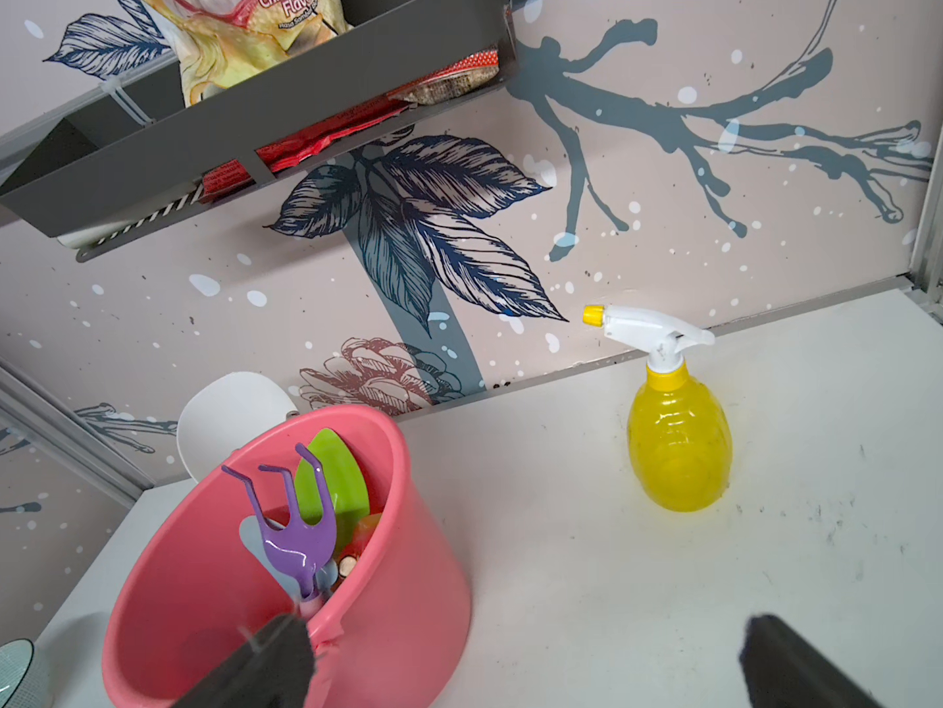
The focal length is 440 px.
With respect to the gripper tips, the lateral displacement of the yellow spray bottle located at column 680, row 452 is 12.1 cm to the right.
The left/right gap between the gripper fingers and the pink bucket located at column 412, row 608 measures 8.1 cm to the left.
The side of the gripper that the purple rake located at column 293, row 546 is on is the left.
Moving straight along its axis, the tool tip reaches the level of the purple rake located at column 293, row 546 after 19.7 cm.
